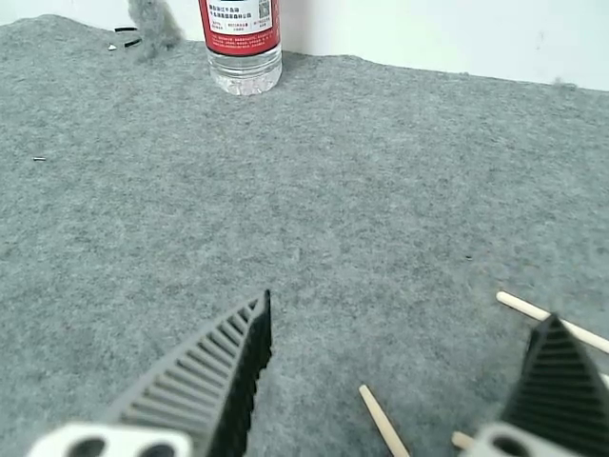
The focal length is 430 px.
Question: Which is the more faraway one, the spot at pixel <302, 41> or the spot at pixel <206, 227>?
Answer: the spot at pixel <302, 41>

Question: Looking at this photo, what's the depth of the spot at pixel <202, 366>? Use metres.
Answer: 0.091 m

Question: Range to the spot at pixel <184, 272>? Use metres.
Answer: 0.238 m

